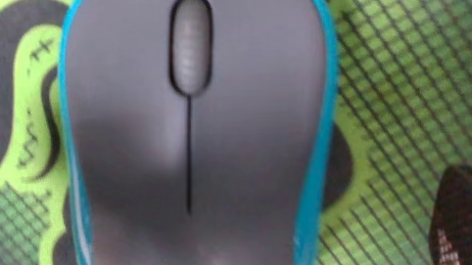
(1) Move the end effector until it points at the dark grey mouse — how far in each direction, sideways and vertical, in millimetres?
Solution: right: 2 / up: 22
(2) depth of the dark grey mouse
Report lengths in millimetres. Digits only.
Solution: 114
